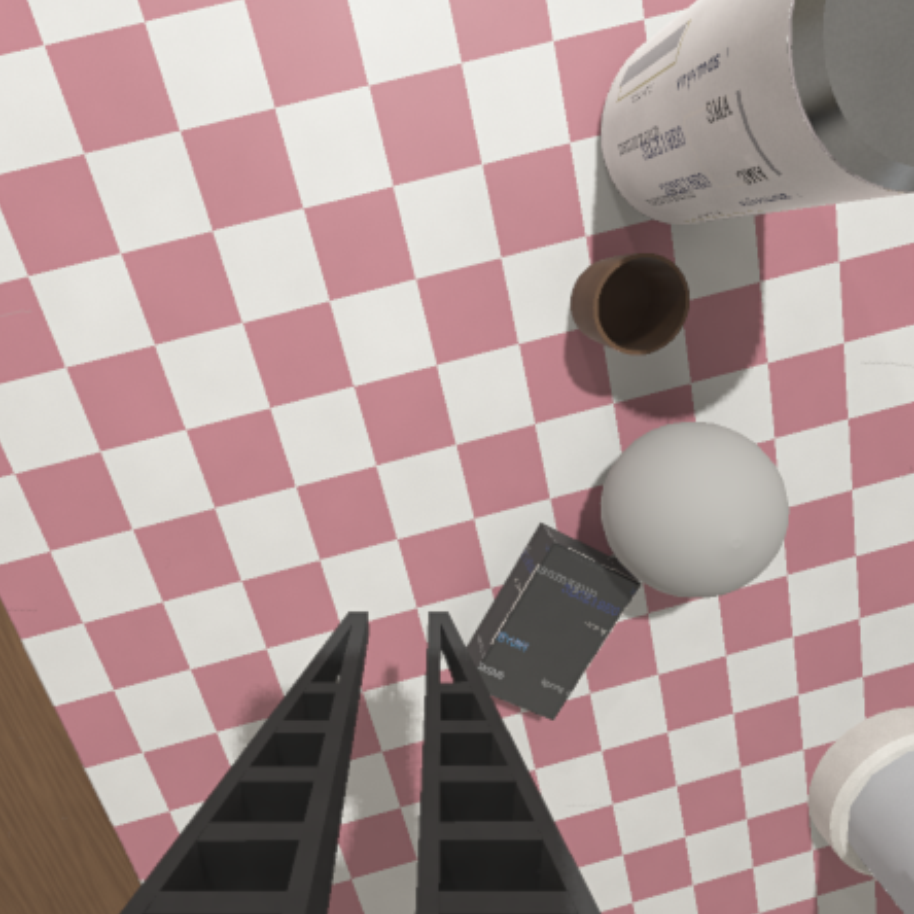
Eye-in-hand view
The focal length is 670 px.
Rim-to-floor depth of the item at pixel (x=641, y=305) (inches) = 1.1
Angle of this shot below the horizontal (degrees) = 73
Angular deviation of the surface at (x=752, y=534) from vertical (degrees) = 79
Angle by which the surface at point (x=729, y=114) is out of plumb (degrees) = 0
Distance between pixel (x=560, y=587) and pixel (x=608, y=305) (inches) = 4.5
